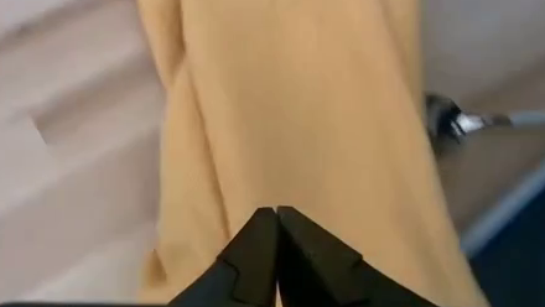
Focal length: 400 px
Along the camera's viewing axis, the towel near (x=309, y=93) is 22.4 centimeters out.
In camera coordinates, pixel (x=502, y=188) has a depth of 25.6 centimeters.
Seen from the camera, pixel (x=79, y=229) lies at a depth of 20.1 centimeters.
From the lens, pixel (x=541, y=67) is about 27.6 centimeters away.
Measured from the camera, the closer of pixel (x=465, y=121) and pixel (x=172, y=274) is pixel (x=172, y=274).
